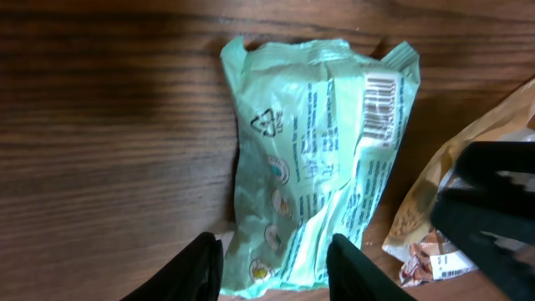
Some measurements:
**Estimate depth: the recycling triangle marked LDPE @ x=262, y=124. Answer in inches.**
about 3.6in

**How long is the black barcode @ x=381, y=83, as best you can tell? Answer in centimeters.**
about 2.5cm

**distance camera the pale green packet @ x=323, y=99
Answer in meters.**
about 0.093m

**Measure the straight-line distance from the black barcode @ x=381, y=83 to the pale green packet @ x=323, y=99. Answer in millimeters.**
about 25mm

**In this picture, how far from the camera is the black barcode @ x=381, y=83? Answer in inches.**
about 4.0in

